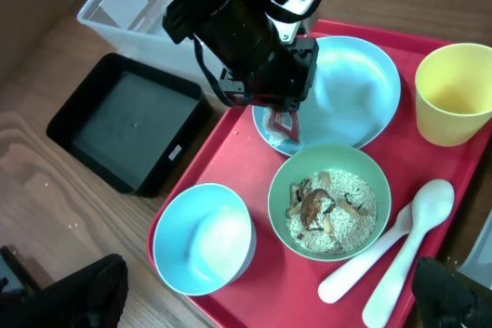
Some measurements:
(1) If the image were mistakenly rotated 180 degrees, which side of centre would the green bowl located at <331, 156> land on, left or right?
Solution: left
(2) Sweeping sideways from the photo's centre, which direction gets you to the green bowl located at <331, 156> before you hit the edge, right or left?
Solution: right
